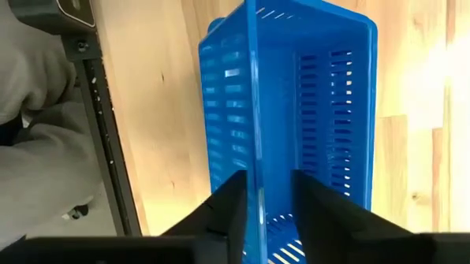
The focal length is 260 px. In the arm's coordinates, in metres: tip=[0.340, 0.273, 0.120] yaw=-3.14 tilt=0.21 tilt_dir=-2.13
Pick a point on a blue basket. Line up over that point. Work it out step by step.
Blue basket: at (288, 52)
Where the gripper would land: (246, 138)
Gap right in the picture ≈ 0.032 m
Gap up in the picture ≈ 0.072 m
Picture right, in the arm's axes = (cos(yaw), sin(yaw)) = (cos(-3.14), sin(-3.14)) = (-1.000, -0.002)
Picture up, in the arm's axes = (-sin(yaw), cos(yaw)) = (0.002, -1.000)
Move = gap right * picture right + gap up * picture up = 0.032 * (-1.000, -0.002) + 0.072 * (0.002, -1.000) = (-0.032, -0.072) m
New position = tip + move = (0.340, 0.273) + (-0.032, -0.072) = (0.308, 0.201) m
Distance to move = sqrt((-0.032)^2 + (-0.072)^2) = 0.079 m
Lined up before moving (within 0.02 m)? 0.079 >= 0.02, so no
